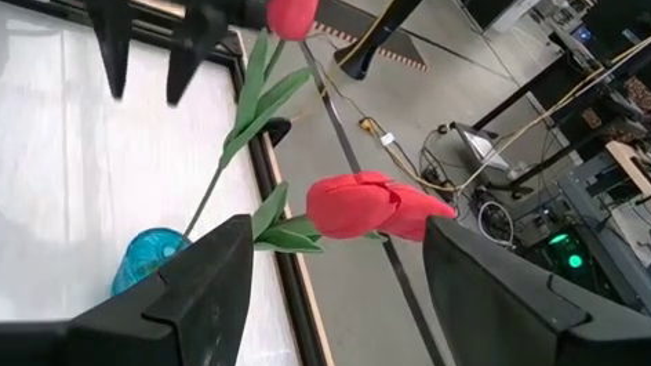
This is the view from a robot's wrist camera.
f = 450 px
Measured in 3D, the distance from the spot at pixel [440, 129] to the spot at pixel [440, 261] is 352.7 centimetres.
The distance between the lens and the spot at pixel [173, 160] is 57.0 centimetres.
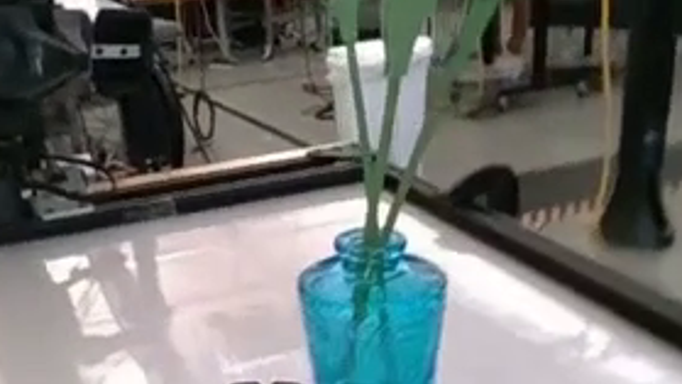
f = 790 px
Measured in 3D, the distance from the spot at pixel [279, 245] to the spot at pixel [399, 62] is 35.6 centimetres.
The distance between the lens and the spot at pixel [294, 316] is 53.2 centimetres.
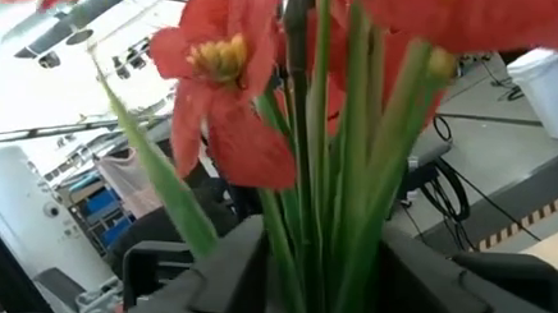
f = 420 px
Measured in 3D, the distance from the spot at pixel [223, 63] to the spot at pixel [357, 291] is 6.1 centimetres.
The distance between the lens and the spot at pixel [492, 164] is 334.5 centimetres.
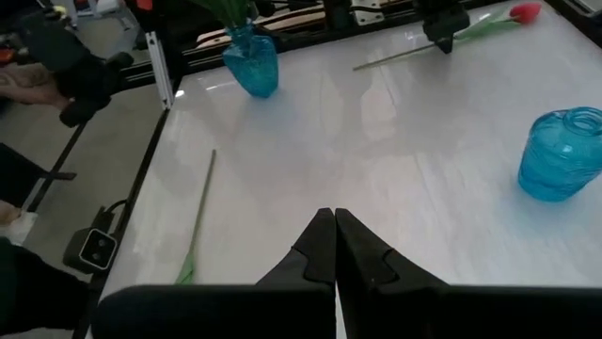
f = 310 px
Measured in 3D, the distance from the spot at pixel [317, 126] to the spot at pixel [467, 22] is 26.0 centimetres.
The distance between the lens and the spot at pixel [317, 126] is 48.5 centimetres.
